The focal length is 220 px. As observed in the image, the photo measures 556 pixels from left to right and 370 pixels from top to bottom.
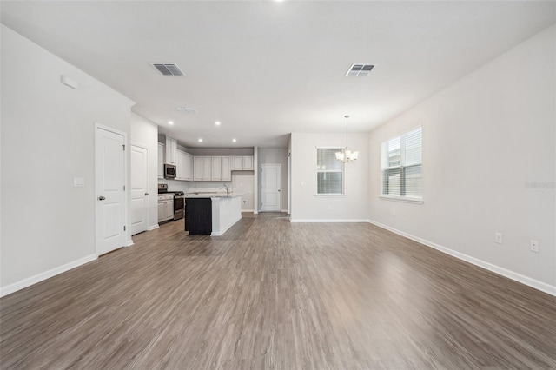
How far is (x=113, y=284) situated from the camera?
2559mm

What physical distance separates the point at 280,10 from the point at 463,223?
12.4 ft

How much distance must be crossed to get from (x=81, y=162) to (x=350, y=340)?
156 inches

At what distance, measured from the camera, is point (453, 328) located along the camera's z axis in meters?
1.73

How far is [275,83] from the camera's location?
3.57 metres

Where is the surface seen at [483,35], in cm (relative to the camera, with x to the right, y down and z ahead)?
(223, -163, 242)

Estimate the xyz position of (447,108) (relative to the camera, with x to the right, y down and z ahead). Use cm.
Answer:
(280, -127, 368)

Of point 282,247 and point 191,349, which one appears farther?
point 282,247

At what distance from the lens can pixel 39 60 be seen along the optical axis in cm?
267

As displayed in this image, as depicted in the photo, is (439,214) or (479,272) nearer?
(479,272)

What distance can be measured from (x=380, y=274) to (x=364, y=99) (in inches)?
122

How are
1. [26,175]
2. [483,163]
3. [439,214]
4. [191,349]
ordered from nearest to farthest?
[191,349] < [26,175] < [483,163] < [439,214]

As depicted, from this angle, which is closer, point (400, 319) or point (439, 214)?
point (400, 319)

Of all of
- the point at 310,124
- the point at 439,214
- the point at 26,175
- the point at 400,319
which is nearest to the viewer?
the point at 400,319

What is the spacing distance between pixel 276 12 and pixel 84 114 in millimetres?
3116

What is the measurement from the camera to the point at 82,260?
3.21 metres

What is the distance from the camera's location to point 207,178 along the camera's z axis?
9422 millimetres

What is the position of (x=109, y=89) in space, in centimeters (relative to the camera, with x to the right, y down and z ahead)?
(-281, -161, 373)

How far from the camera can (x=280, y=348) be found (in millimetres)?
1513

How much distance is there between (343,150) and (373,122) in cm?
140

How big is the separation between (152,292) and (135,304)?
0.24m

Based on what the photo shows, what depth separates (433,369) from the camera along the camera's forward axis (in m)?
1.34

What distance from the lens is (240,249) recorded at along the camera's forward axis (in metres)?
3.92
